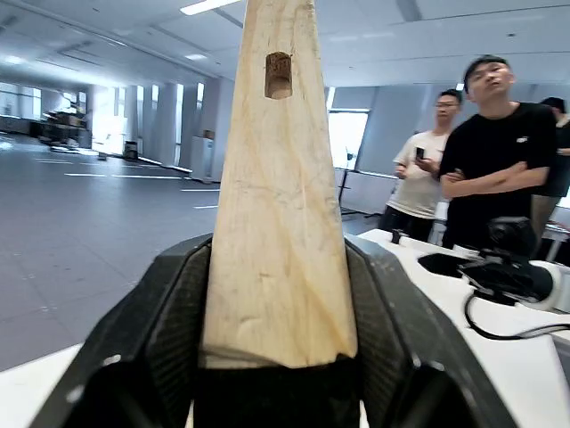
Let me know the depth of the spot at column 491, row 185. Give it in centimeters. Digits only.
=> 107
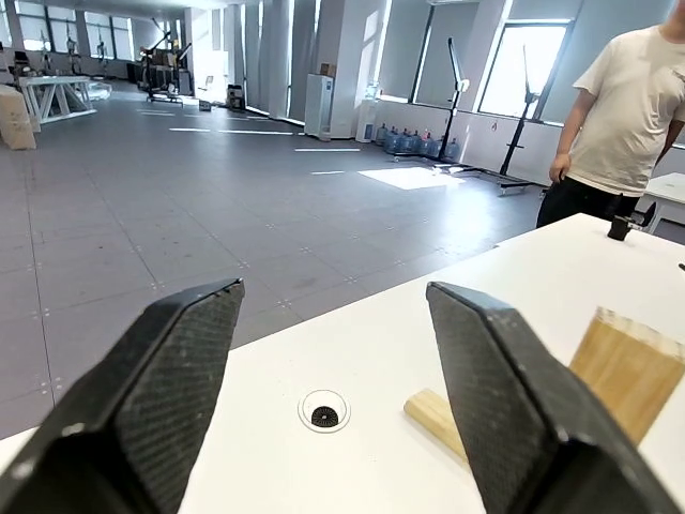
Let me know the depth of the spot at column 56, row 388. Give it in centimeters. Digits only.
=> 109
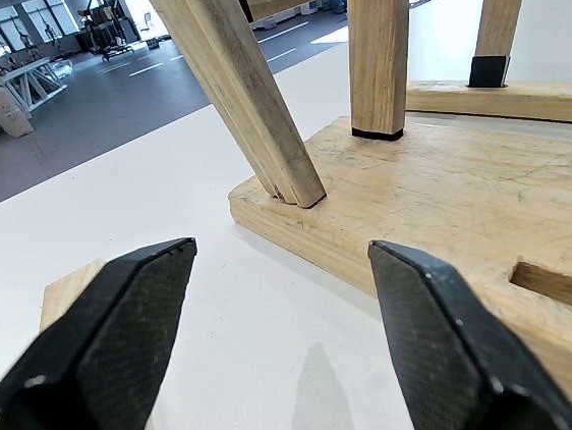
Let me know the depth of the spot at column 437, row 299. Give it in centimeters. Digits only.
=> 6
